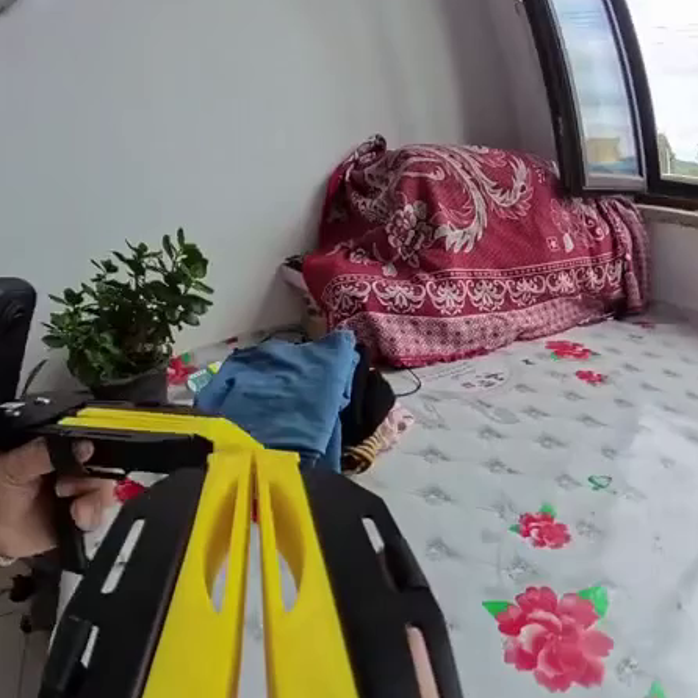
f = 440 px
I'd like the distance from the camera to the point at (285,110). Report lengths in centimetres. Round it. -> 128 cm
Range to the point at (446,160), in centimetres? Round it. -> 115 cm
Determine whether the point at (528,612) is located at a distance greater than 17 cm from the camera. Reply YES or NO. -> YES
